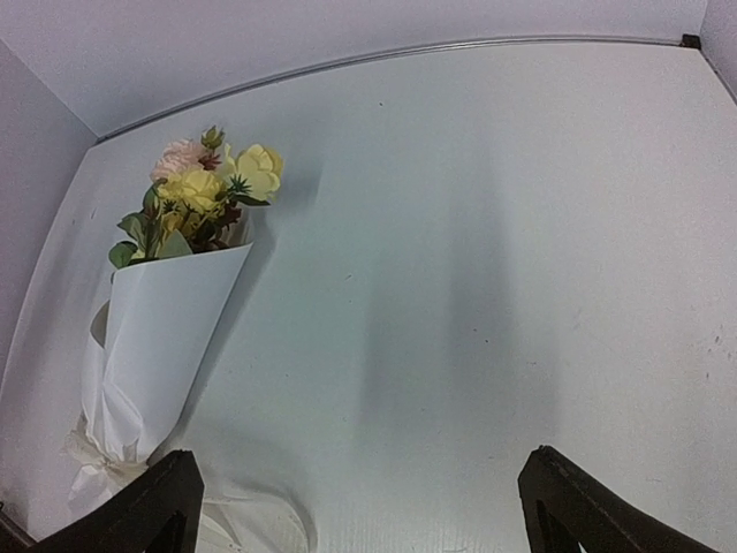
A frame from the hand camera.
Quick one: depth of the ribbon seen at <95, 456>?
28.1 cm
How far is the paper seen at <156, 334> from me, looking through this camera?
28.9 cm
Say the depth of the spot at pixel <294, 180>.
43.3 cm
